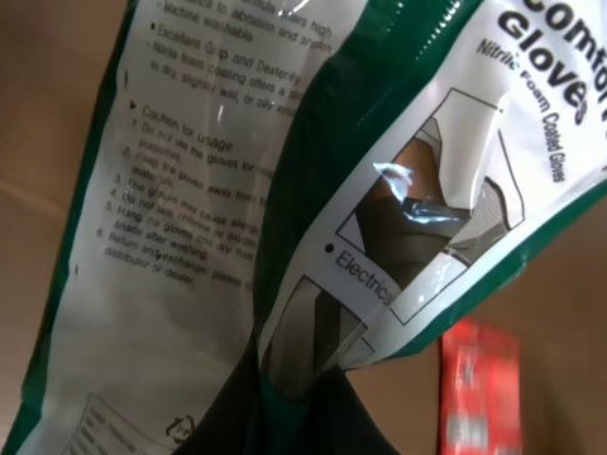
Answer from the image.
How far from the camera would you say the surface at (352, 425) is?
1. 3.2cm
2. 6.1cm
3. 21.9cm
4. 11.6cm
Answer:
2
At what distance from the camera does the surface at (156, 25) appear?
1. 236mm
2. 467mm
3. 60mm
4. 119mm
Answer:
4
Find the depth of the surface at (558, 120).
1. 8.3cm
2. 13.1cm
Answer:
1
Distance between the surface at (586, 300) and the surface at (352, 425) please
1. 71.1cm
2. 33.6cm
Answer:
1
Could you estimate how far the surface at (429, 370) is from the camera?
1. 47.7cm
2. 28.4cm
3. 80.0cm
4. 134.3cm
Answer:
1
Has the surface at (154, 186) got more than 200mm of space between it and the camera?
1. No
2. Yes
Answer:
1
